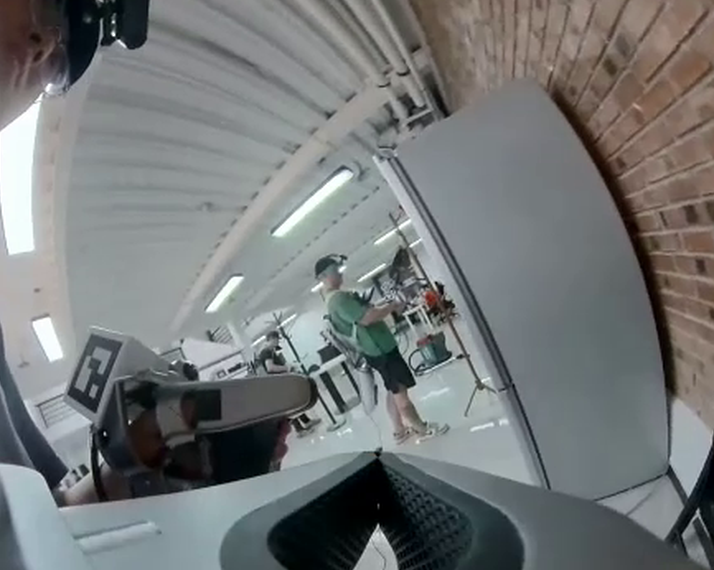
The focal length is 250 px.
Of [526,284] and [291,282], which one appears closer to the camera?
[526,284]

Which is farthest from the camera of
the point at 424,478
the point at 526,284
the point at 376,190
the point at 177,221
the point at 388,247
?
the point at 388,247

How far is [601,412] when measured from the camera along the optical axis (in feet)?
1.649

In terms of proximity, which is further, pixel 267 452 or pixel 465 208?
pixel 465 208

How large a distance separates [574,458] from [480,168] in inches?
39.48

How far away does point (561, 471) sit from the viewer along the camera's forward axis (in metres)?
0.557

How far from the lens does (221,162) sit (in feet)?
6.625

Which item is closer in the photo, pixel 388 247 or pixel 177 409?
pixel 177 409

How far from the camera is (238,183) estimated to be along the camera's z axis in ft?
7.794

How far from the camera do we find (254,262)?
3.850m

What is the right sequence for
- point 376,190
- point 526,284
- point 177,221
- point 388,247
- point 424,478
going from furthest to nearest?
point 388,247
point 376,190
point 177,221
point 526,284
point 424,478

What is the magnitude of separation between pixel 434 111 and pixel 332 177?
113.7 centimetres

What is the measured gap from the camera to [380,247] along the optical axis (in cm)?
462.1

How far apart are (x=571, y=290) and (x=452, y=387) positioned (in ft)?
6.855

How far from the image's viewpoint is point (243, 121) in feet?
5.828

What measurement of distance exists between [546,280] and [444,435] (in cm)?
151.9

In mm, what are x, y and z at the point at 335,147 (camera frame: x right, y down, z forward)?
(-222, -1353, 2372)

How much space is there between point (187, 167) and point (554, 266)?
2.495 metres

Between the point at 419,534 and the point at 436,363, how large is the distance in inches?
138.64

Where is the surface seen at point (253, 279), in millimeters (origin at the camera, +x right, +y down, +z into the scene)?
(-1769, -130, 4176)

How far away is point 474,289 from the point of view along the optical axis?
2.240ft

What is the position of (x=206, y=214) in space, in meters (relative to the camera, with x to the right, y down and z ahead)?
(-1.578, -0.776, 2.482)

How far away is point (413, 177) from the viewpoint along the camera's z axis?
0.734 m
